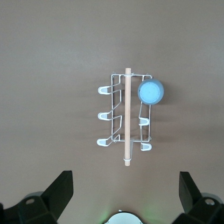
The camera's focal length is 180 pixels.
The lateral move that lines the hand up with the cup seen at <151, 91> is 4 cm to the right.
Distance from the claw tips to the holder seen at <126, 114> is estimated at 29 cm.
To point right at the cup seen at <151, 91>, the image-frame shift for the gripper is up.
For the fingertips to be even with the cup seen at <151, 91>, the arm must advance 29 cm.
